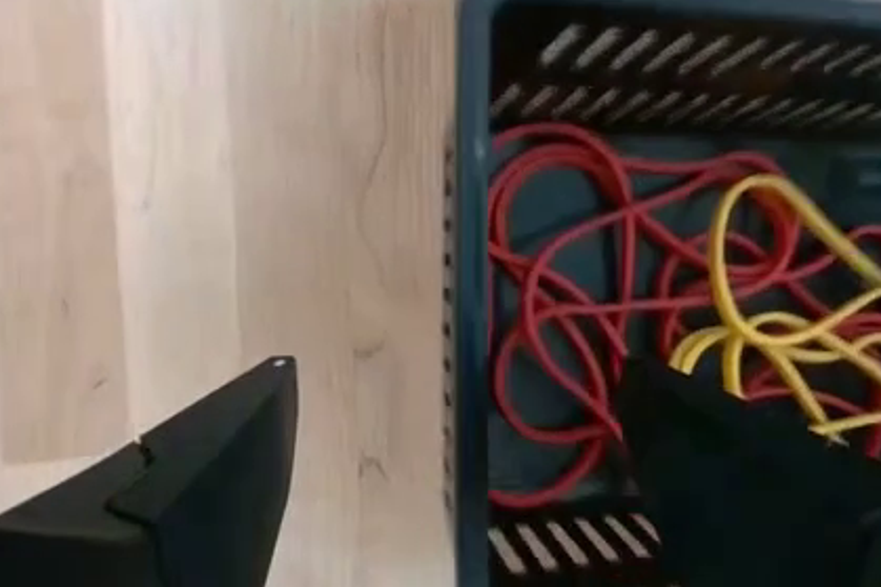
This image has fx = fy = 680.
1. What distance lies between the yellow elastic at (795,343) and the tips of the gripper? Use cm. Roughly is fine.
The gap is 26 centimetres.
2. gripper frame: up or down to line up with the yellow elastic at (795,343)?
The gripper should go down.
